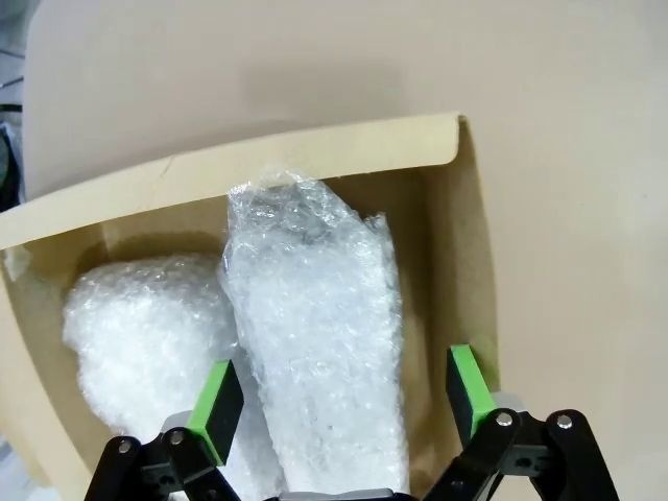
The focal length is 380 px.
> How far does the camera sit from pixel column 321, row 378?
It's roughly 12.9cm from the lens.
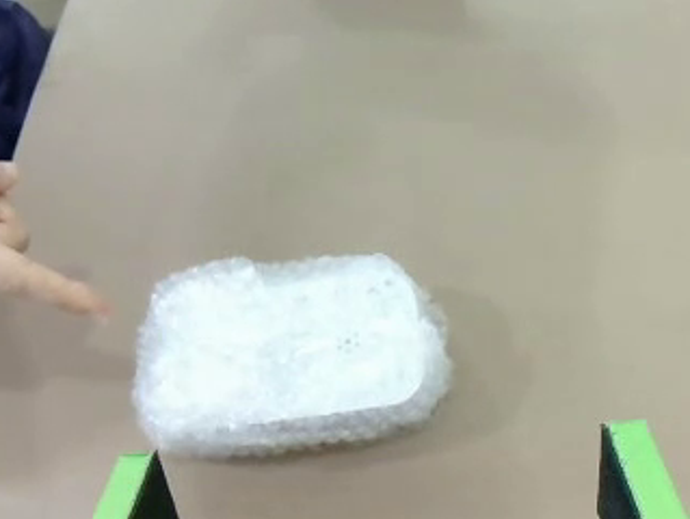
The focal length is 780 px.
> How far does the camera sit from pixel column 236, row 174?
It's roughly 49.9cm from the lens.
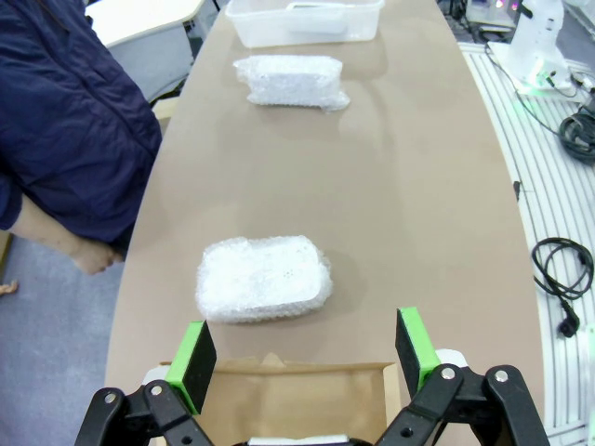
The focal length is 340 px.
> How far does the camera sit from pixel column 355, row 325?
It's roughly 39.7cm from the lens.
